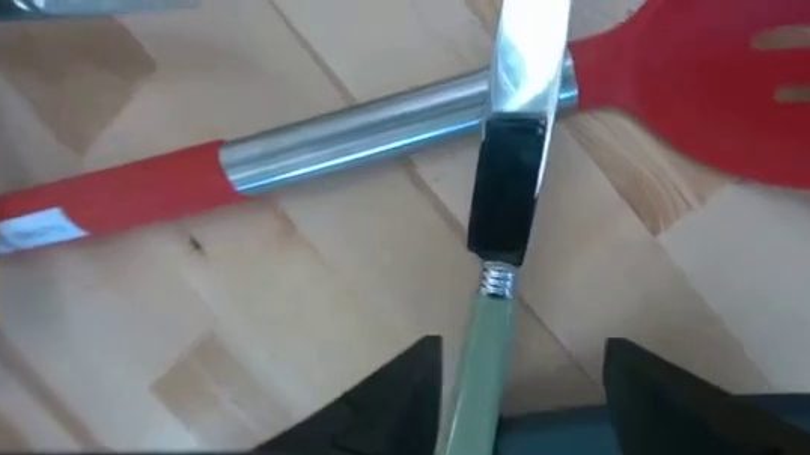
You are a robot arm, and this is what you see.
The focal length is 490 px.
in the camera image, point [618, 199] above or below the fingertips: above
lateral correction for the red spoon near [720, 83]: right
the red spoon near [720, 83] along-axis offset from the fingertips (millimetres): 43
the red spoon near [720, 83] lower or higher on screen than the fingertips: higher
